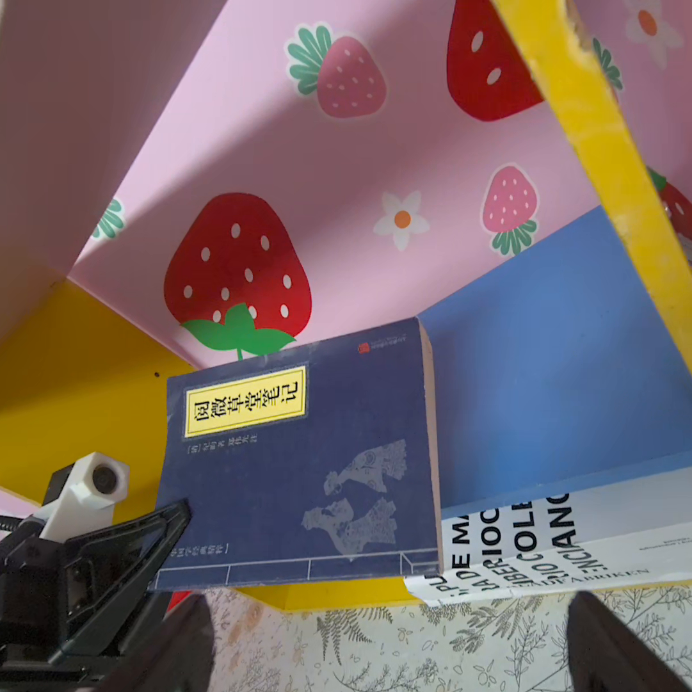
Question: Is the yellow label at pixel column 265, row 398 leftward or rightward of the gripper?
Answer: Left

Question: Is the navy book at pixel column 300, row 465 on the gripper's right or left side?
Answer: Left

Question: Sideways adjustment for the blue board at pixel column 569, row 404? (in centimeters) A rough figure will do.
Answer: Right: 11 centimeters

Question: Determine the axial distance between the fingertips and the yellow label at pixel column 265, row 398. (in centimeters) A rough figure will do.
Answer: ~18 centimeters

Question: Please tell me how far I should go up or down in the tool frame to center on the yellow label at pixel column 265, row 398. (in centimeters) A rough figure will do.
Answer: Down: 5 centimeters

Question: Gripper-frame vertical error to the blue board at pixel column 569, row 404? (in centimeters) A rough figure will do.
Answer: Down: 4 centimeters

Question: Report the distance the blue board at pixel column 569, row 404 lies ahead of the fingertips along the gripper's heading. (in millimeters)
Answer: ~155 millimeters

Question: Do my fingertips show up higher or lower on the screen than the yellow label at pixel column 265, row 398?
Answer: Lower

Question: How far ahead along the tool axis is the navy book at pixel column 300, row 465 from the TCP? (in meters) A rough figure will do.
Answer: ~0.14 meters

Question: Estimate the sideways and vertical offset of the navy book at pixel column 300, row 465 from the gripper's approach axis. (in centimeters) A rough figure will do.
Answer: Left: 5 centimeters, down: 7 centimeters

